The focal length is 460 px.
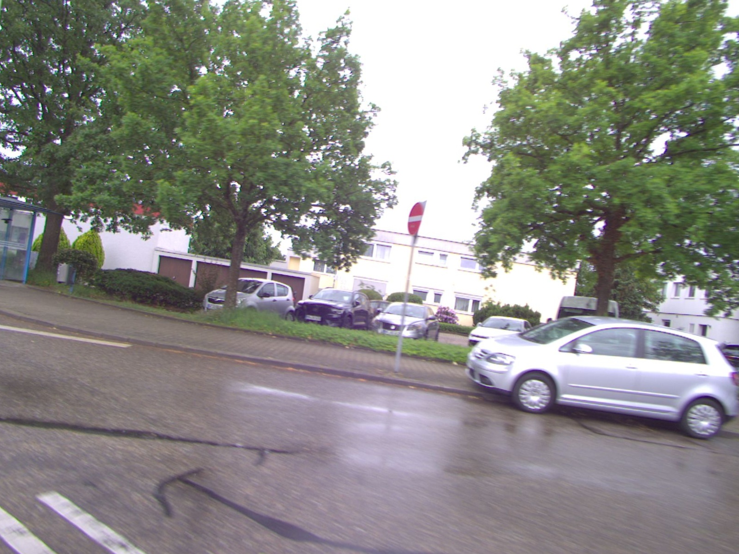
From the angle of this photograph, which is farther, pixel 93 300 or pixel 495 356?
pixel 93 300

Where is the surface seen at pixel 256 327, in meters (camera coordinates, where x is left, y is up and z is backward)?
(2.69, -1.16, -10.83)

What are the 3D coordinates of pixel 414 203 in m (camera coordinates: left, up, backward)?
(-0.80, 1.25, -8.10)

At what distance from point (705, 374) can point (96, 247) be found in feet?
109

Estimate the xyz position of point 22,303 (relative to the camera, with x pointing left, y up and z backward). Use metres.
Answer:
(7.83, -0.57, -10.23)

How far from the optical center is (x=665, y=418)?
6.95 metres

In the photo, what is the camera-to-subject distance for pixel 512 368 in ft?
23.3

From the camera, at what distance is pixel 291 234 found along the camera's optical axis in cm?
1373

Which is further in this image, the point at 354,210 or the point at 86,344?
the point at 354,210

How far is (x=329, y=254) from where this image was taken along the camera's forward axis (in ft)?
37.3

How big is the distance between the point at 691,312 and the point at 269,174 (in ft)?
130

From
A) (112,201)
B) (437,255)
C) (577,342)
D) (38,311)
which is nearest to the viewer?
(577,342)

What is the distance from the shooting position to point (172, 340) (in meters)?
8.03

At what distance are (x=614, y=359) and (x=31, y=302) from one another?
12271mm

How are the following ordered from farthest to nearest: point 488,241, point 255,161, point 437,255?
point 437,255 → point 488,241 → point 255,161

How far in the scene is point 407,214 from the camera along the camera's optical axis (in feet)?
27.2

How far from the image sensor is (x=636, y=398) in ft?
22.7

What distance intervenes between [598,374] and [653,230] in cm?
446

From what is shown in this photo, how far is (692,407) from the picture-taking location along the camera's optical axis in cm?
692

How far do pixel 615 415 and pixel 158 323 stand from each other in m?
9.23

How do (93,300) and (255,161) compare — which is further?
(93,300)

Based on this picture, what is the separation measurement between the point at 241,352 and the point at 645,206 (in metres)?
8.56

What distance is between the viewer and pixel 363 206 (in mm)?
11980
